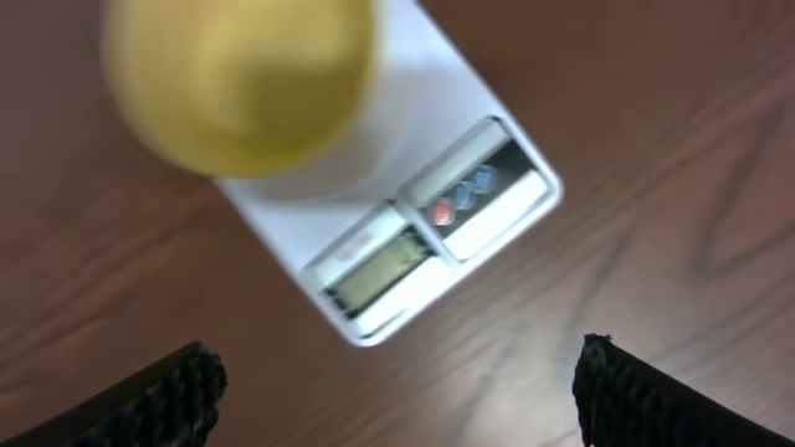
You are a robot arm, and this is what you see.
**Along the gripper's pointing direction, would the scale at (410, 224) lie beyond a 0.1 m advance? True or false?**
True.

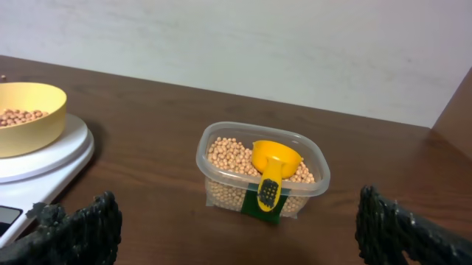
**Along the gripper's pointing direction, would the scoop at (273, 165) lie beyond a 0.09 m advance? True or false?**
True.

